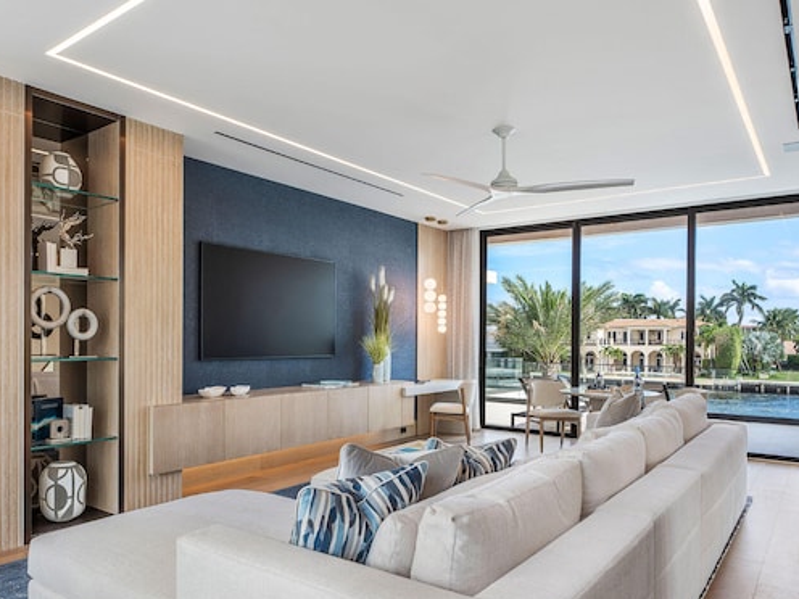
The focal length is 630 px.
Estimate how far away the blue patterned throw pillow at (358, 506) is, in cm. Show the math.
Opposite edges: (294, 524), (419, 499)
True size: about 34.3 cm
Apparent size = sqrt((419 - 294)^2 + (524 - 499)^2) = 127 px
Distance = focal length * true size / apparent size = 630 * 34.3 / 127 = 170.1 cm
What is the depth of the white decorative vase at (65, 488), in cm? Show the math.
Opposite edges: (62, 460), (61, 523)
True size: about 38.3 cm
Apparent size = sqrt((62 - 61)^2 + (523 - 460)^2) = 63 px
Distance = focal length * true size / apparent size = 630 * 38.3 / 63 = 383.0 cm
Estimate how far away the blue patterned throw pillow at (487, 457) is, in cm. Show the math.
Opposite edges: (457, 482), (515, 439)
True size: about 28.4 cm
Apparent size = sqrt((515 - 457)^2 + (482 - 439)^2) = 72 px
Distance = focal length * true size / apparent size = 630 * 28.4 / 72 = 248.5 cm
